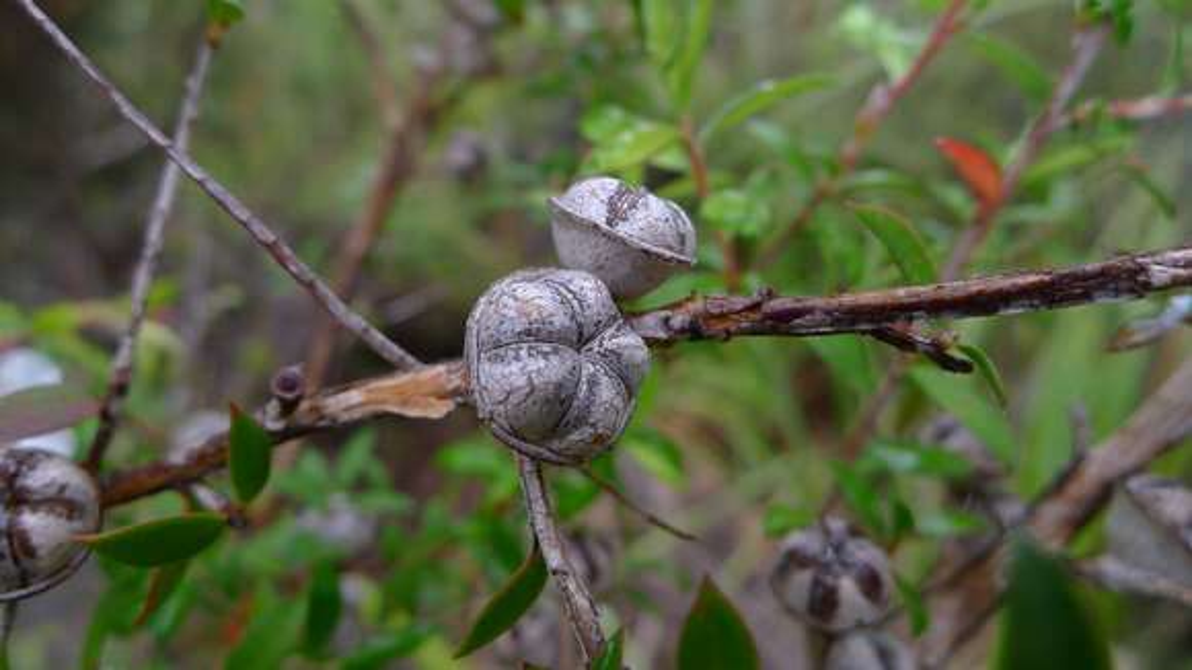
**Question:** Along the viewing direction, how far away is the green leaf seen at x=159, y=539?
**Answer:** 8 cm

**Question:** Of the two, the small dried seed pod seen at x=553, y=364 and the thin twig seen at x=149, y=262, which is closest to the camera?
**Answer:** the small dried seed pod

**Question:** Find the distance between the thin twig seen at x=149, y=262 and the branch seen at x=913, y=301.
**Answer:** 5 cm

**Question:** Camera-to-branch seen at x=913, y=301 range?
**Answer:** 7 cm

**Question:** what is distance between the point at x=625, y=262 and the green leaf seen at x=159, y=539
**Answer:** 3 cm

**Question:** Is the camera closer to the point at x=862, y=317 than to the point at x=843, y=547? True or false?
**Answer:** true

